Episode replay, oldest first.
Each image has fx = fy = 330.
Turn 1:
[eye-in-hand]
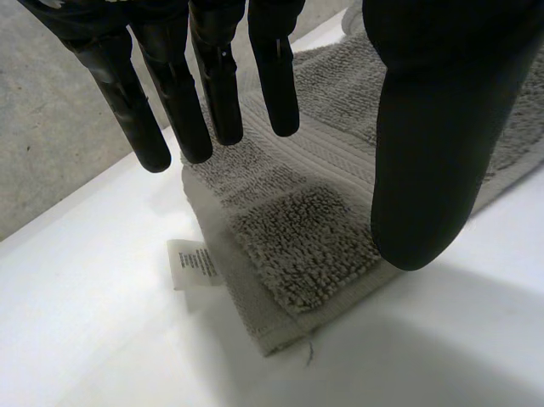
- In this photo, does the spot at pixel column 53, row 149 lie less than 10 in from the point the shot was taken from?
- no
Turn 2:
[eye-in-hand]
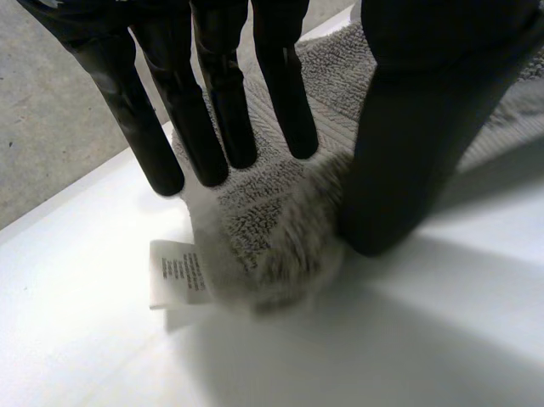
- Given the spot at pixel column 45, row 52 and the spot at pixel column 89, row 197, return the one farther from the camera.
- the spot at pixel column 45, row 52
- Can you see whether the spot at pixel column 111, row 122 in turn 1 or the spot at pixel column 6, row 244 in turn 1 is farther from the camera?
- the spot at pixel column 111, row 122 in turn 1
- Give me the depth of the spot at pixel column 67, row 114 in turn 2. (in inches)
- 21.8 in
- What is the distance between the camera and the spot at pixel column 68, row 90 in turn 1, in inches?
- 22.6 in
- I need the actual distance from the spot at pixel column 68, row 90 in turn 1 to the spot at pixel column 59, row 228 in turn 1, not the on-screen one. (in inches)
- 11.1 in
